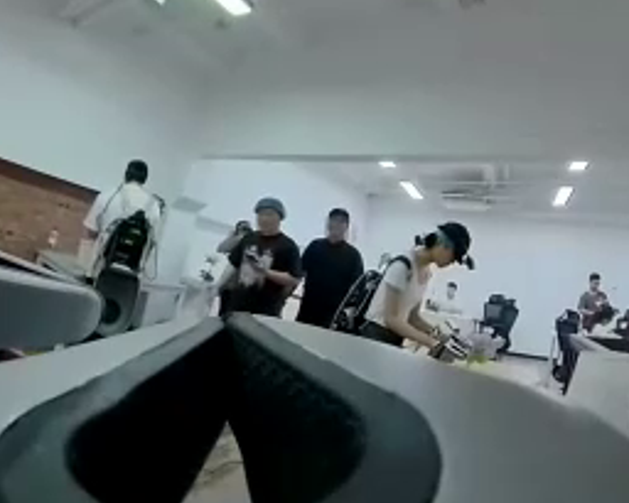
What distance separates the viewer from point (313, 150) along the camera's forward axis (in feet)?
10.726

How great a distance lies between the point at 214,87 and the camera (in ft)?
12.788

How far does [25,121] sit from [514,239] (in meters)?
7.837

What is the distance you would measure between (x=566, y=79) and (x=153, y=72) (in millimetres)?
3765

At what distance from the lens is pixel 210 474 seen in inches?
80.95

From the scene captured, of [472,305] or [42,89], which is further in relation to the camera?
[472,305]

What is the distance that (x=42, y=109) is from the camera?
2477 millimetres

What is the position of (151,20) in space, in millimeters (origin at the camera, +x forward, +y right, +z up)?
(2986, -1610, 2302)

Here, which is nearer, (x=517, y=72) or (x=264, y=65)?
(x=517, y=72)

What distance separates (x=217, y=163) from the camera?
174.07 inches

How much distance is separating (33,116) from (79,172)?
2.316ft

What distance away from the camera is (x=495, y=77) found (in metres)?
2.563

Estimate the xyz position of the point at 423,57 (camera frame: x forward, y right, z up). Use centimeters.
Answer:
(281.1, 97.4, 153.5)

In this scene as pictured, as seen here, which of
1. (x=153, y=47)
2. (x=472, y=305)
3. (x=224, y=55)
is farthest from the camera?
(x=472, y=305)

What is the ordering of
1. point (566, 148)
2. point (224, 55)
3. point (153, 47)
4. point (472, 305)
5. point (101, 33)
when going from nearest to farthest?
point (566, 148), point (101, 33), point (153, 47), point (224, 55), point (472, 305)

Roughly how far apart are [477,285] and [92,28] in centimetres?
747.4

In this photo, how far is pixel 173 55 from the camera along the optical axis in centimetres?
345.6

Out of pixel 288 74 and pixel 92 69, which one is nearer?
pixel 92 69

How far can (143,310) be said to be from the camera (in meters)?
3.844

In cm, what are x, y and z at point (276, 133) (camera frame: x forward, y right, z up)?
(346.8, -34.7, 113.1)

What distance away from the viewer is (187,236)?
422.4 cm

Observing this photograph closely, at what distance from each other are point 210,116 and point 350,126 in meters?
1.778

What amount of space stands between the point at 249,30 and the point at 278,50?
0.404 meters
